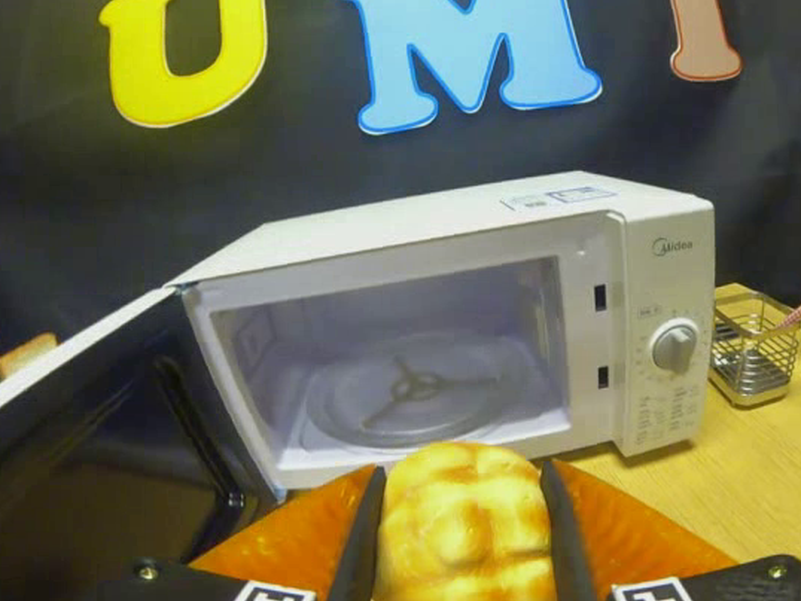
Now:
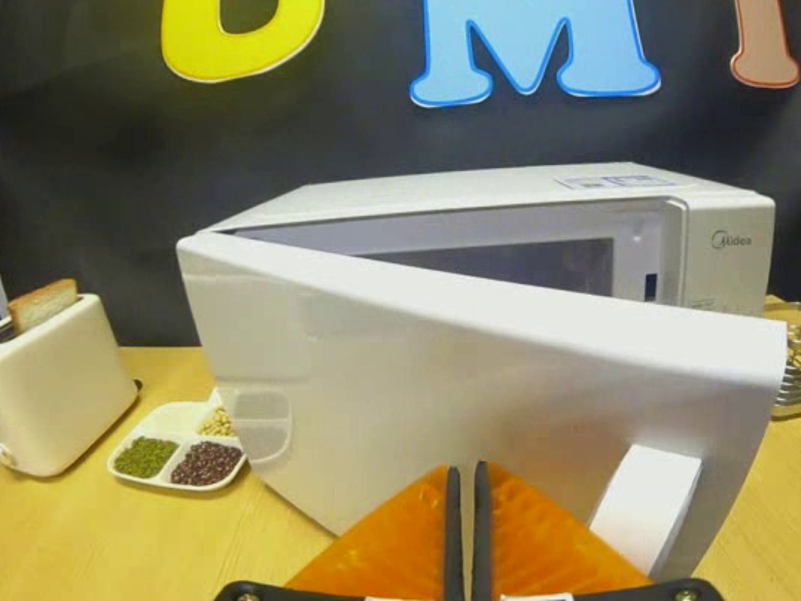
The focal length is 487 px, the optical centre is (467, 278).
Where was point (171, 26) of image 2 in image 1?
[120, 71]
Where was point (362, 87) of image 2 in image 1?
[310, 119]
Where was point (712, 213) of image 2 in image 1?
[650, 222]
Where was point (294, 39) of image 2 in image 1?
[240, 77]
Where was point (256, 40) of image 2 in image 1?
[204, 81]
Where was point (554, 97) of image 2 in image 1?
[499, 113]
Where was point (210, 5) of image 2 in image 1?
[156, 47]
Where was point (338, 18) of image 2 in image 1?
[282, 52]
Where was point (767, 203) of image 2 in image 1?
[705, 205]
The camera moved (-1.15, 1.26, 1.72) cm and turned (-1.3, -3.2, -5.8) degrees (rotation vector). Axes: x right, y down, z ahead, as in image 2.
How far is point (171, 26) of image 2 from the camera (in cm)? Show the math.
In image 1: (120, 71)
Lens distortion: too large to triangulate
Estimated depth ≈ 54.1 cm
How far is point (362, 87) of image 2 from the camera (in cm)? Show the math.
In image 1: (310, 119)
Lens distortion: too large to triangulate
Estimated depth ≈ 60.4 cm
